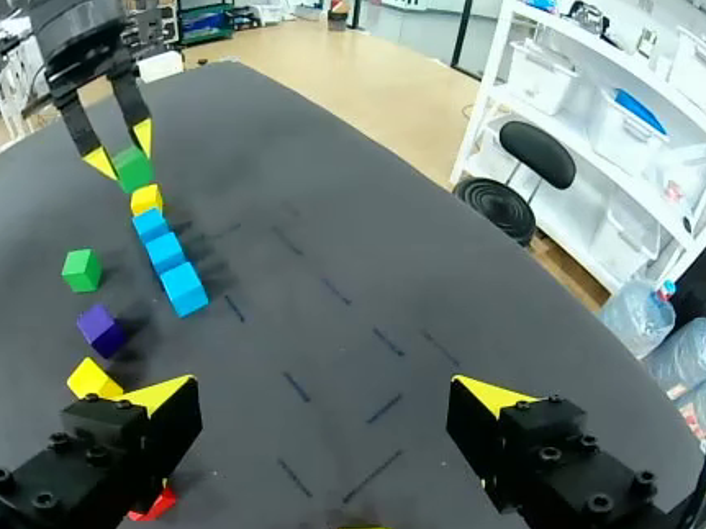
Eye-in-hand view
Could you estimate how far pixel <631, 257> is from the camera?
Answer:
109.5 centimeters
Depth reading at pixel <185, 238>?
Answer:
33.1 centimeters
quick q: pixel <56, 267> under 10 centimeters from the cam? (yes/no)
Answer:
No
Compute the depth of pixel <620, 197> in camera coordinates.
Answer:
122.8 centimeters
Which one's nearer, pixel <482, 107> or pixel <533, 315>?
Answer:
Pixel <533, 315>
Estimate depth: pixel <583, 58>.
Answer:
112.2 centimeters
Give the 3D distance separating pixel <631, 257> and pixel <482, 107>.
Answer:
91.5 centimeters
